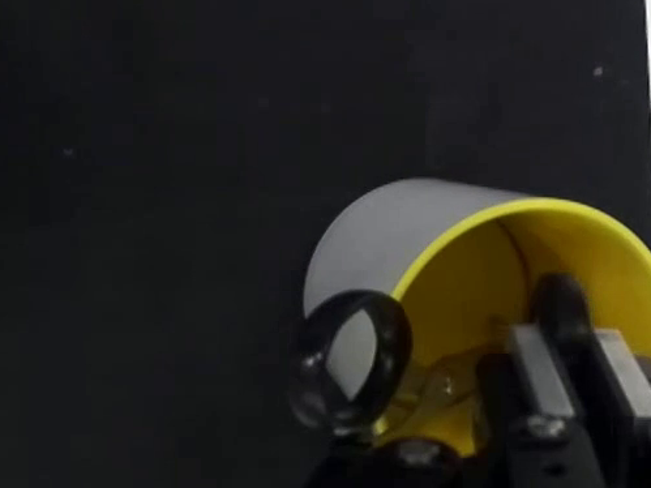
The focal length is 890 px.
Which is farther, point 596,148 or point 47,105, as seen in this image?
point 596,148

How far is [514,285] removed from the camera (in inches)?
11.91

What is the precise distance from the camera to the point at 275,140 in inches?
11.56

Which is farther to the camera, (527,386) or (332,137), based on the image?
(332,137)

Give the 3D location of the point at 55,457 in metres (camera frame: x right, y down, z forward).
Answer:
(-0.088, 0.070, 0.298)

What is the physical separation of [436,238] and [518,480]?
0.335 feet

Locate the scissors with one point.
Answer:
(320,392)

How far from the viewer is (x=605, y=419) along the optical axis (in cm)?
13.6

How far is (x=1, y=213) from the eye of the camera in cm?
28.6

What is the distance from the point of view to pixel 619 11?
0.30 metres

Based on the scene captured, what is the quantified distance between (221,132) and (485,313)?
0.352 ft

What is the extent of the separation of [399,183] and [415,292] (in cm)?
3.7

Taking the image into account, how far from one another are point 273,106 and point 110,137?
2.05 inches

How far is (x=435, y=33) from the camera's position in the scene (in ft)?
0.97

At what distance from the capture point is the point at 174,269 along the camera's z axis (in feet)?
0.97

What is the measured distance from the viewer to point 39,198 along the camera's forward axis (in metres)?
0.29

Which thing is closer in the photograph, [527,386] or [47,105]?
[527,386]

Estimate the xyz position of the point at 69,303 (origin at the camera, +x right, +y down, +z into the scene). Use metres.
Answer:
(-0.081, 0.019, 0.292)
